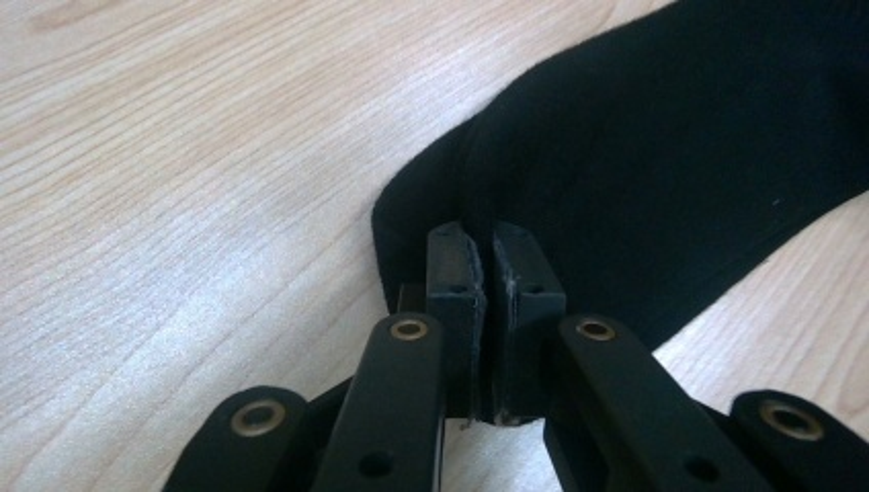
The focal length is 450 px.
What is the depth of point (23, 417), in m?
0.098
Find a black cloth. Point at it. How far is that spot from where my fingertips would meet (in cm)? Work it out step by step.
Where the fingertips would meet: pixel (472, 275), depth ≈ 11.4 cm
Black cloth: pixel (669, 148), depth ≈ 12.3 cm
Forward = object depth - fingertip depth = 12.3 - 11.4 = 0.9 cm
Right of the fingertips ≈ 5.6 cm
Down from the fingertips ≈ -3.5 cm
Total distance = √(forward² + right² + down²) = √(0.9² + 5.6² + (-3.5)²) = 6.7 cm
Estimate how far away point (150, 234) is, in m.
0.112
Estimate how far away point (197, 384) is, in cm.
10.3
